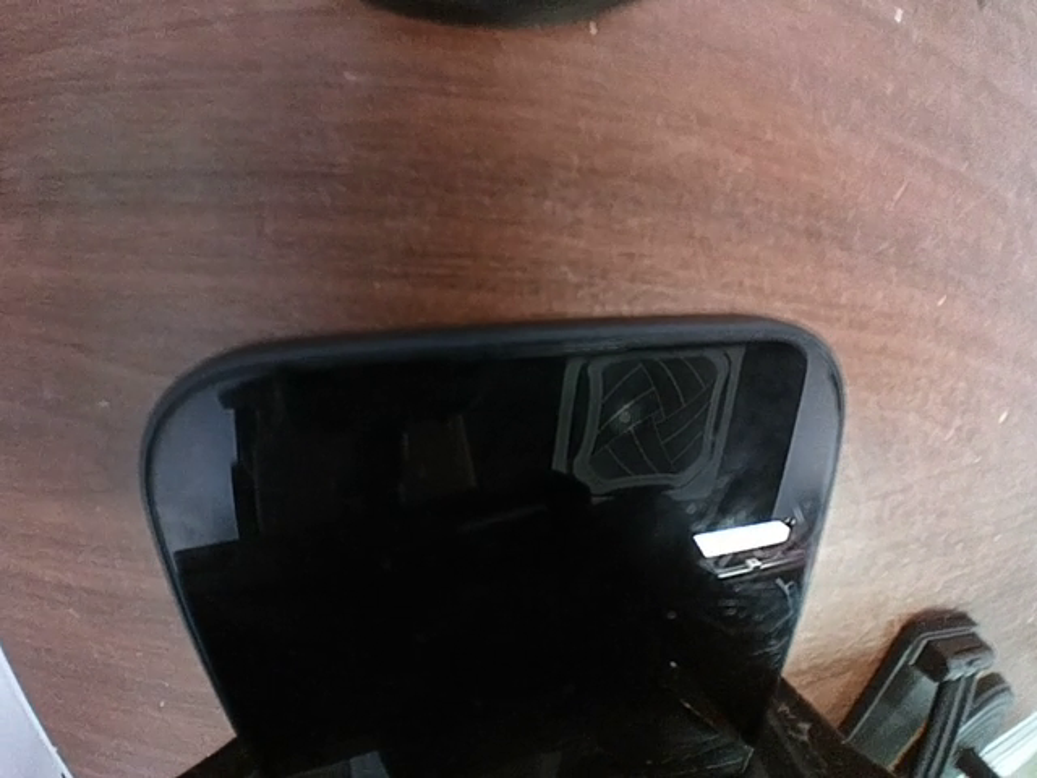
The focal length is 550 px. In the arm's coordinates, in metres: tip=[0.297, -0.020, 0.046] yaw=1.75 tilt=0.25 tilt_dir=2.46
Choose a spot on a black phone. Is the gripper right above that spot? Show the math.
Black phone: pixel (488, 551)
Spot straight below the gripper: (506, 571)
Offset right in the picture ≈ -0.005 m
Offset up in the picture ≈ 0.010 m
Picture right, in the arm's axes = (cos(yaw), sin(yaw)) = (cos(1.75), sin(1.75)) = (-0.178, 0.984)
Picture up, in the arm's axes = (-sin(yaw), cos(yaw)) = (-0.984, -0.178)
Move = offset right × picture right + offset up × picture up = -0.005 × (-0.178, 0.984) + 0.010 × (-0.984, -0.178) = (-0.009, -0.007) m
Goal = tip + move = (0.297, -0.020) + (-0.009, -0.007) = (0.288, -0.027) m
Length of the move = √((-0.009)² + (-0.007)²) = 0.011 m
Lined up (within 0.02 m)? 0.011 < 0.02, so yes
